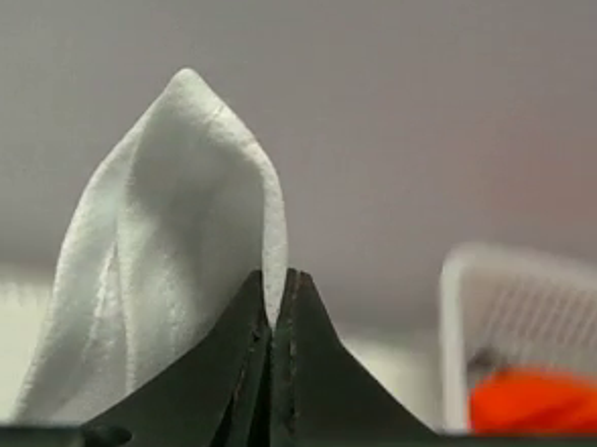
What's the difference between how far the spot at pixel column 583, row 257 is and how far the spot at pixel column 264, row 114 is from the camera?
Answer:
Around 9.3 cm
Please report how much more distance separates the camera from the spot at pixel column 581, row 303 than from the spot at pixel column 108, row 27.
Answer:
Around 11.8 cm
Measure the spot at pixel column 264, row 114 to the spot at pixel column 108, row 27, straight line.
Answer:
Around 11.0 cm
